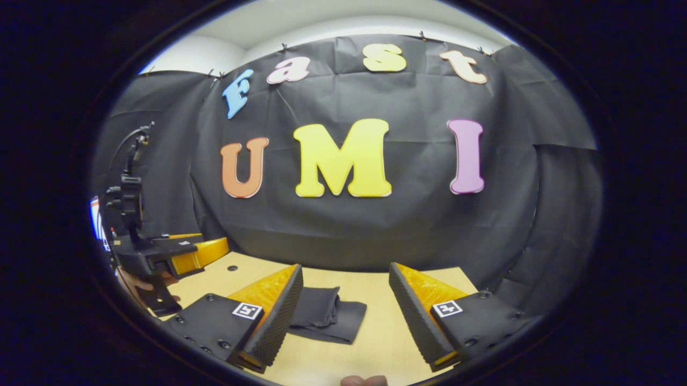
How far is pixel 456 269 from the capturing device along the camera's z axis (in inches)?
21.13

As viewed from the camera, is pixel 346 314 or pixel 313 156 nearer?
pixel 346 314

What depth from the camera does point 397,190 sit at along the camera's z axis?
0.56 meters

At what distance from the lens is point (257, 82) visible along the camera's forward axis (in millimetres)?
618

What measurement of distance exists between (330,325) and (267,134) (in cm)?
80.9

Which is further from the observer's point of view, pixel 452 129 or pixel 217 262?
pixel 217 262

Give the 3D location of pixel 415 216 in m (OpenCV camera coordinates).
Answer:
(0.246, 0.075, 0.558)

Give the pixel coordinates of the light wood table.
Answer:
(375, 332)

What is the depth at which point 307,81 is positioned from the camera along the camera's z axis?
1.902 ft

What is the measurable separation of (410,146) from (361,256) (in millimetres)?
494

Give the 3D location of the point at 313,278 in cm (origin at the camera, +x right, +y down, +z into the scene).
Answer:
(-12.2, 35.9, 60.0)

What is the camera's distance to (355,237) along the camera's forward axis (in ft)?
2.01

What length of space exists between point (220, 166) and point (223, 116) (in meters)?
0.34

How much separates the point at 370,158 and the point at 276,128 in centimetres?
42.5

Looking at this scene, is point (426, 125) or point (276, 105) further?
point (276, 105)

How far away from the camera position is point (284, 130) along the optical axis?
62.6 centimetres

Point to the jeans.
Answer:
[327, 313]

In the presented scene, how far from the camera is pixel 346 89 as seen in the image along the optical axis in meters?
0.56

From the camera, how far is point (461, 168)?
1.627 feet
